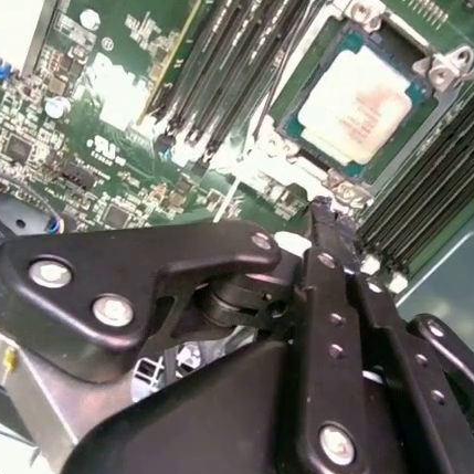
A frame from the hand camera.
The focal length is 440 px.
The cpu seen at (x=361, y=105) less wide than 3 inches? Yes or no?
Answer:
yes
